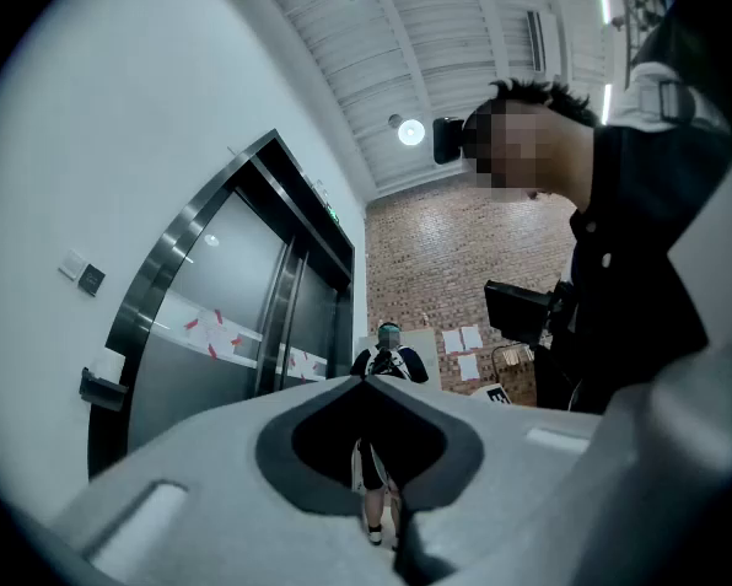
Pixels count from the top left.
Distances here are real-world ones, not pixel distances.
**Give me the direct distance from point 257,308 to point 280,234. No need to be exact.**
Estimated: 0.8 metres.

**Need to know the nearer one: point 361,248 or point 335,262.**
The nearer one is point 335,262.

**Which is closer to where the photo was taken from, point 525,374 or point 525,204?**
Looks like point 525,374.

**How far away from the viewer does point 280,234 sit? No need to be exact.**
Looks like 1.7 metres.

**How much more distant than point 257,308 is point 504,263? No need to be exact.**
By about 1.2 metres.

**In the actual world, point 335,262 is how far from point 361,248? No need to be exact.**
It's about 1.5 metres.

